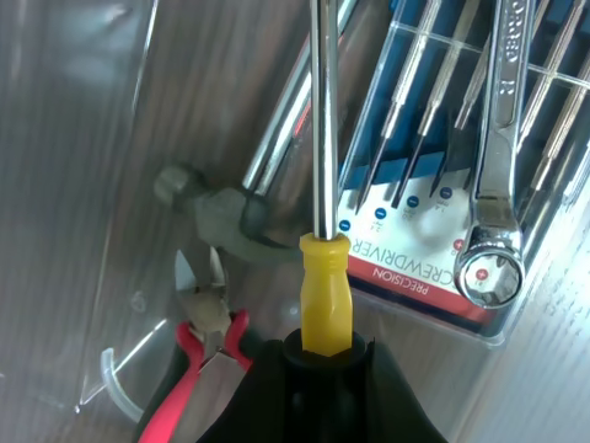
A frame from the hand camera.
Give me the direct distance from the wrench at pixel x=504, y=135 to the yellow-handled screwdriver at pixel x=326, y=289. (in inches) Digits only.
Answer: 3.2
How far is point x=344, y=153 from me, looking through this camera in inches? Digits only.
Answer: 5.5
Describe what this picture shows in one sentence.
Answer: A black gripper is at the bottom of a close view of hand tools, including a hammer, red-handled cutters, a shiny metal wrench, a screwdriver with a yellow handle and a boxed set of precision screwdrivers.
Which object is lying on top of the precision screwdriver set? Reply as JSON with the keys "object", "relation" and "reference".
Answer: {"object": "wrench", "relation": "on", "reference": "precision screwdriver set"}
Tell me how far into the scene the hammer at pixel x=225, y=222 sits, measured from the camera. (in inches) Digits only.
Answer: 5.9
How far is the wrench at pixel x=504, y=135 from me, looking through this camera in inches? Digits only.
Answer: 4.7
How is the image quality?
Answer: Slightly soft, with bright reflections
